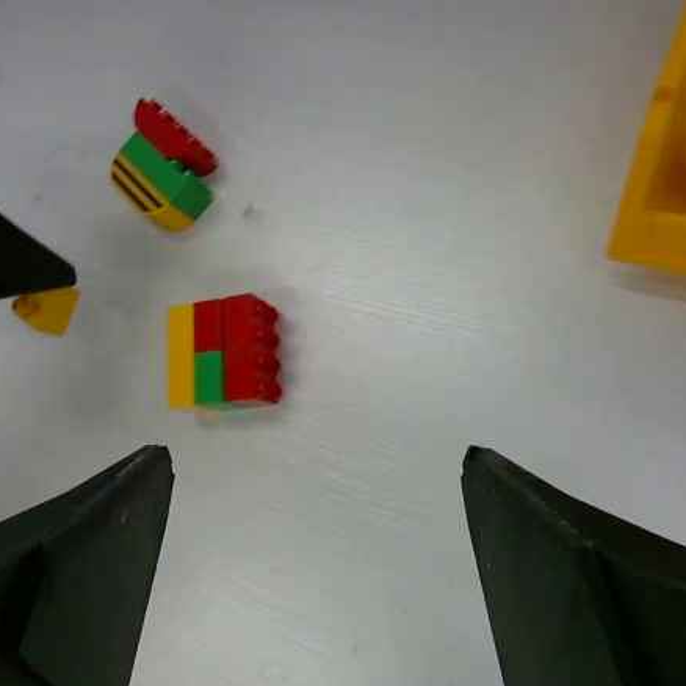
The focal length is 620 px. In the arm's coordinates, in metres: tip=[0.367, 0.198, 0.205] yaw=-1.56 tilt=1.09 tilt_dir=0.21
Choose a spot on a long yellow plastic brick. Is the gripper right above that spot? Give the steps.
Long yellow plastic brick: at (182, 314)
Where the gripper would land: (448, 480)
Error right in the picture ≈ -0.153 m
Error up in the picture ≈ 0.102 m
Picture right, in the arm's axes = (cos(yaw), sin(yaw)) = (cos(-1.56), sin(-1.56)) = (0.011, -1.000)
Picture up, in the arm's axes = (-sin(yaw), cos(yaw)) = (1.000, 0.011)
Move = error right × picture right + error up × picture up = -0.153 × (0.011, -1.000) + 0.102 × (1.000, 0.011) = (0.100, 0.154) m
New position = tip + move = (0.367, 0.198) + (0.100, 0.154) = (0.467, 0.352) m
Distance to move = √(0.100² + 0.154²) = 0.184 m
Lined up (within 0.02 m)? 0.184 ≥ 0.02, so no
